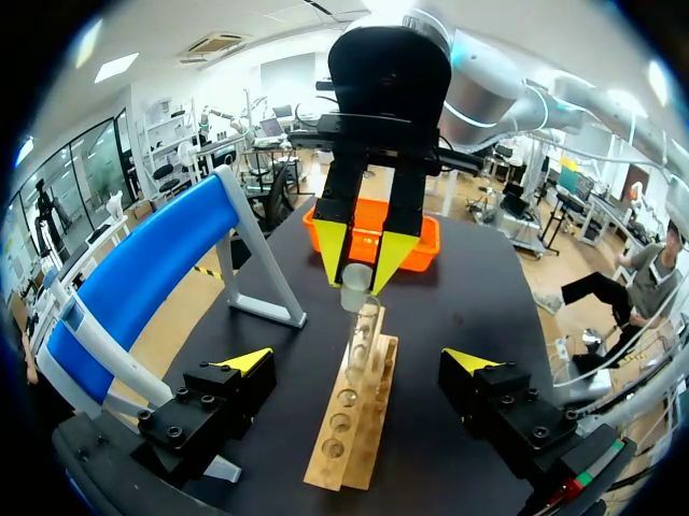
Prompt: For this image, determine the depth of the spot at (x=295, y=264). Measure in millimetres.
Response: 501

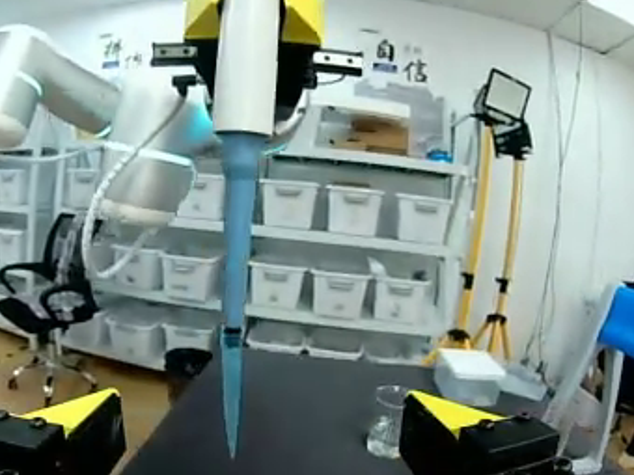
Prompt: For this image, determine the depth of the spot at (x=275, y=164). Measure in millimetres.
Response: 2375

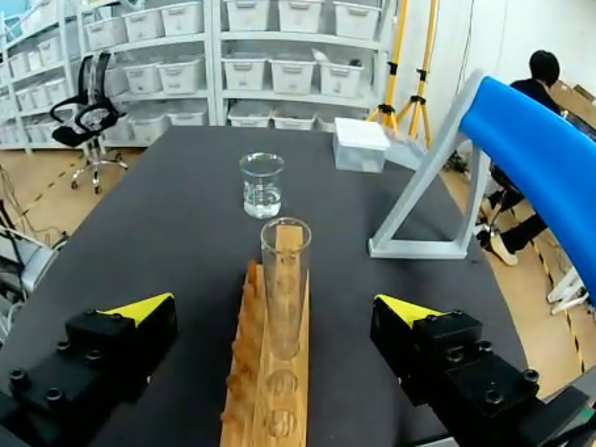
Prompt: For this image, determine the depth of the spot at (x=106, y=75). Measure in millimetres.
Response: 1502

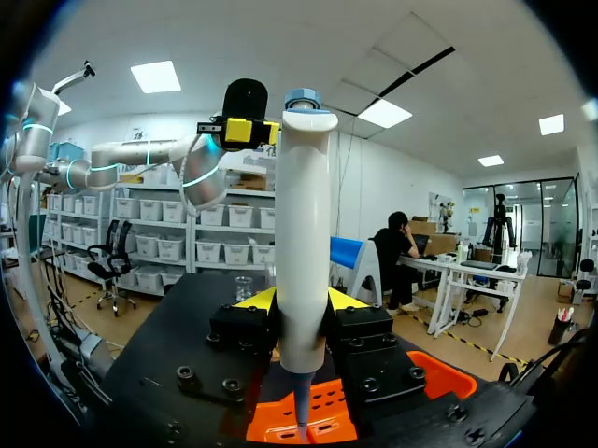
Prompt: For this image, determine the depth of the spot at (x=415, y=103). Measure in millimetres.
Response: 1929

